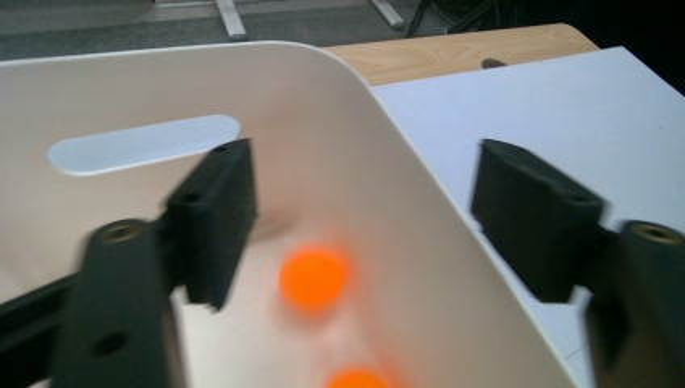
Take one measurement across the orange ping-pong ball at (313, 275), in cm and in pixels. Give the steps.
Physical span ≈ 4.4 cm
Edges: (313, 246), (313, 312)
Apparent span = 312 − 246 = 66 px
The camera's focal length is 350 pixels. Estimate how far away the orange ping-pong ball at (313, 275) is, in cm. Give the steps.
Distance from the camera = focal length × physical span / apparent span = 350 × 4.4 / 66 = 23.3 cm
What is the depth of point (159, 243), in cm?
7.3
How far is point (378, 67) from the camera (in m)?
0.445
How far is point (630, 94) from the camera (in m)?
0.489
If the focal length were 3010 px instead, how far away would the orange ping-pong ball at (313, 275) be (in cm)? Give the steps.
Distance from the camera = focal length × physical span / apparent span = 3010 × 4.4 / 66 = 200.7 cm
